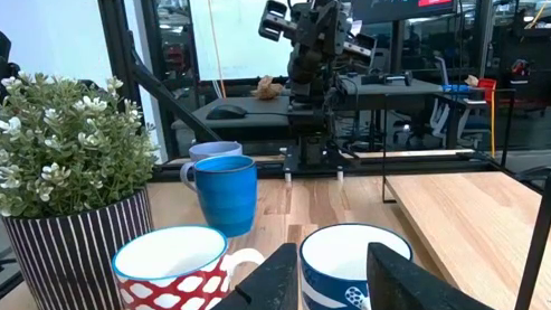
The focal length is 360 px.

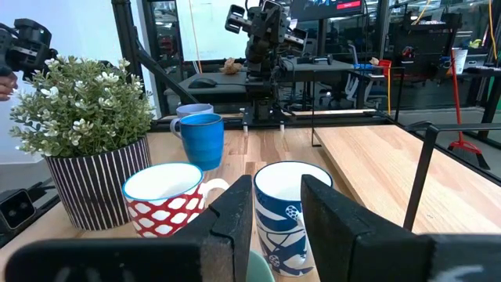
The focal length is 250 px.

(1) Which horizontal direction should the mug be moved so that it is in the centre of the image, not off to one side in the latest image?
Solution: right
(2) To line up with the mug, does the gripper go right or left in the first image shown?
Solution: left
